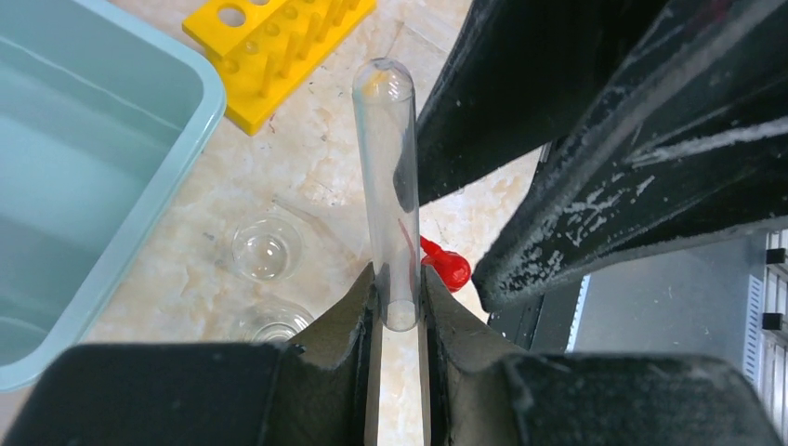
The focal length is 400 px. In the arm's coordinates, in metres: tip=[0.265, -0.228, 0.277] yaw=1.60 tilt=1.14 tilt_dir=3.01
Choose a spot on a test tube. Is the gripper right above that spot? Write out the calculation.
Test tube: at (384, 97)
Where the gripper would land: (400, 275)
Error right in the picture: about -0.030 m
Error up in the picture: about 0.024 m
Picture right, in the arm's axes = (cos(yaw), sin(yaw)) = (cos(1.60), sin(1.60)) = (-0.029, 1.000)
Picture up, in the arm's axes = (-sin(yaw), cos(yaw)) = (-1.000, -0.029)
Move = error right * picture right + error up * picture up = -0.030 * (-0.029, 1.000) + 0.024 * (-1.000, -0.029) = (-0.023, -0.031) m
New position = tip + move = (0.265, -0.228) + (-0.023, -0.031) = (0.242, -0.259) m
Length of the move = sqrt((-0.023)^2 + (-0.031)^2) = 0.039 m
Lined up (within 0.02 m)? 0.039 >= 0.02, so no
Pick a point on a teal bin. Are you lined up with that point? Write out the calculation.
Teal bin: at (113, 93)
Where the gripper would land: (400, 275)
Error right in the picture: about -0.174 m
Error up in the picture: about 0.162 m
Picture right, in the arm's axes = (cos(yaw), sin(yaw)) = (cos(1.60), sin(1.60)) = (-0.029, 1.000)
Picture up, in the arm's axes = (-sin(yaw), cos(yaw)) = (-1.000, -0.029)
Move = error right * picture right + error up * picture up = -0.174 * (-0.029, 1.000) + 0.162 * (-1.000, -0.029) = (-0.157, -0.179) m
New position = tip + move = (0.265, -0.228) + (-0.157, -0.179) = (0.108, -0.407) m
Length of the move = sqrt((-0.157)^2 + (-0.179)^2) = 0.238 m
Lined up (within 0.02 m)? 0.238 >= 0.02, so no
